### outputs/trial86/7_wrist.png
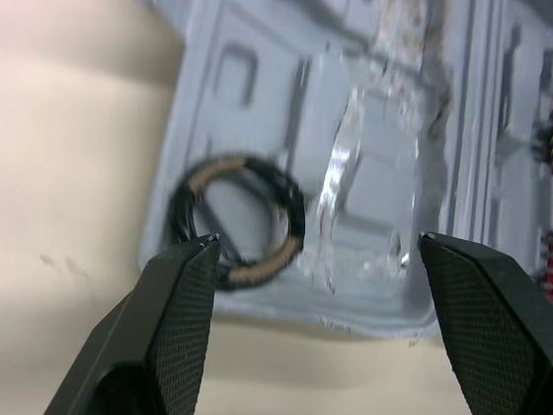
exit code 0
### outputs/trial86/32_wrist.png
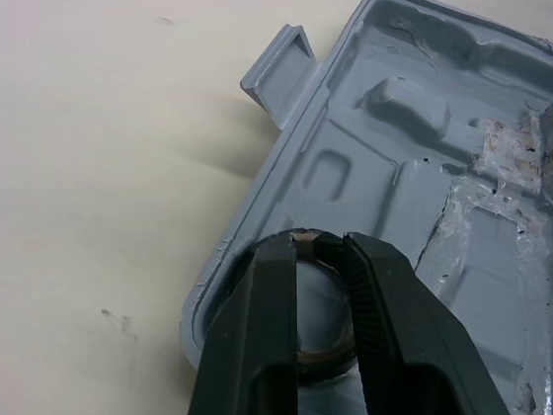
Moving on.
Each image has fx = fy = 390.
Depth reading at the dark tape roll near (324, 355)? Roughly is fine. ~4 inches
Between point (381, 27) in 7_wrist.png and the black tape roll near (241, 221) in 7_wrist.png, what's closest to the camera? the black tape roll near (241, 221) in 7_wrist.png
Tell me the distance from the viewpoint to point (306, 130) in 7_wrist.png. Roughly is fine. ~6 inches
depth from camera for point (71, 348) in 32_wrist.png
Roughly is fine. ~4 inches
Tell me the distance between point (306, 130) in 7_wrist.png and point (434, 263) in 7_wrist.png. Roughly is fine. ~3 inches
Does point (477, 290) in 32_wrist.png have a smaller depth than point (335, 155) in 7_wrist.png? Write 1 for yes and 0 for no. 1
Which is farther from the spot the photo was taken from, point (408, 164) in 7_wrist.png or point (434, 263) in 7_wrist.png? point (408, 164) in 7_wrist.png
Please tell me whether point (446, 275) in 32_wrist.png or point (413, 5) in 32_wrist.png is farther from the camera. point (413, 5) in 32_wrist.png
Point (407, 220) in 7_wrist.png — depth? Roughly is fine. ~7 inches
